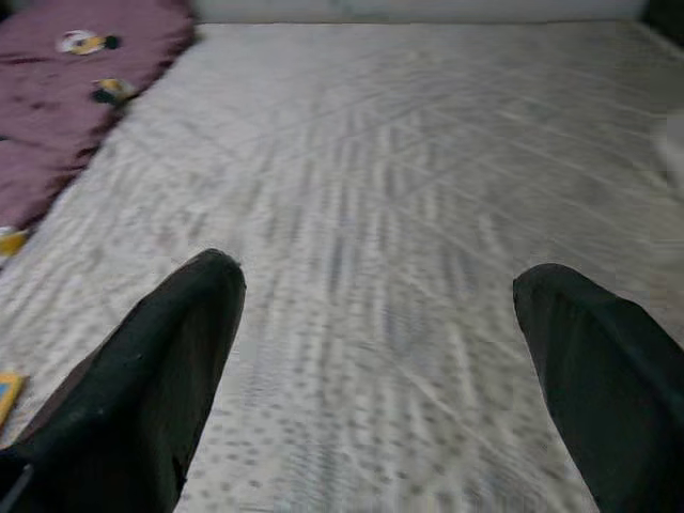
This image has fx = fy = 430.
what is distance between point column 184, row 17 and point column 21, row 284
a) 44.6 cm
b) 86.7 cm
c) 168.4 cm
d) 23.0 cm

b

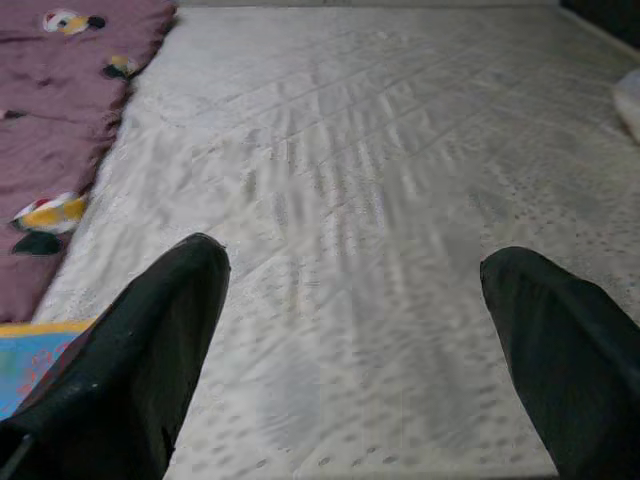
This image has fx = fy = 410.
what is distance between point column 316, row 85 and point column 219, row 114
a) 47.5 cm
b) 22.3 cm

b

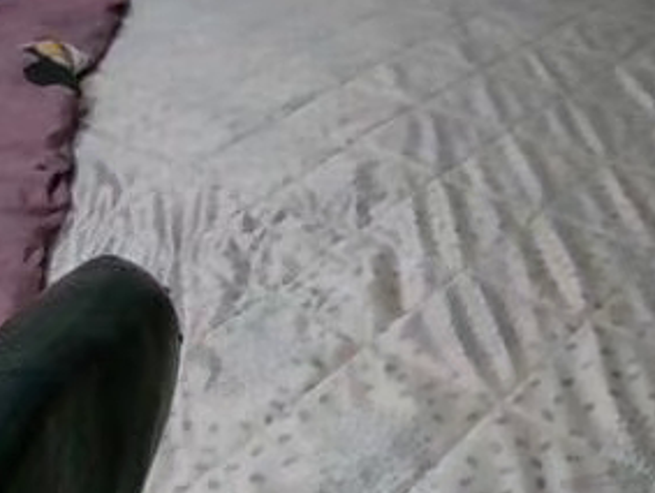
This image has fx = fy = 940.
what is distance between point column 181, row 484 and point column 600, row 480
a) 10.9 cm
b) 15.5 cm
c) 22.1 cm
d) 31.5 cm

c

